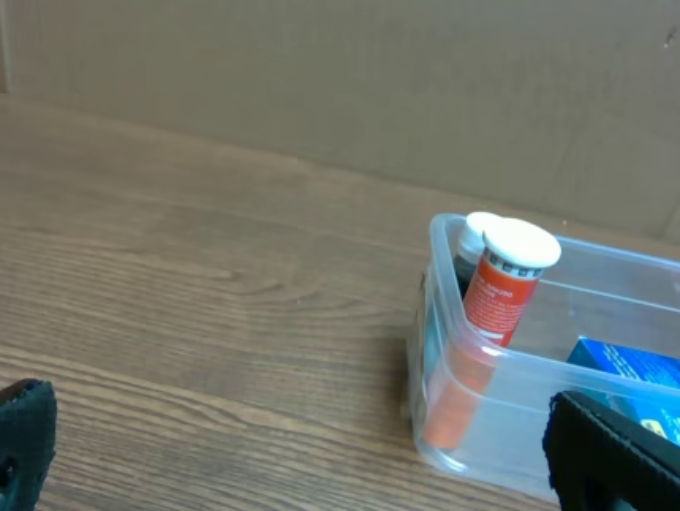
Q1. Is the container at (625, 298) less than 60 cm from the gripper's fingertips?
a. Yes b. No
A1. a

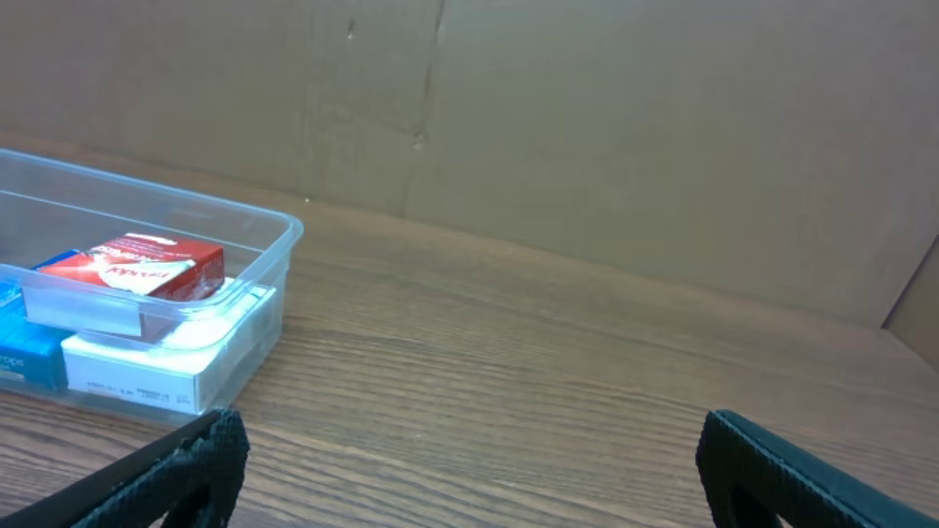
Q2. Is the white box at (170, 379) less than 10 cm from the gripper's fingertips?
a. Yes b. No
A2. b

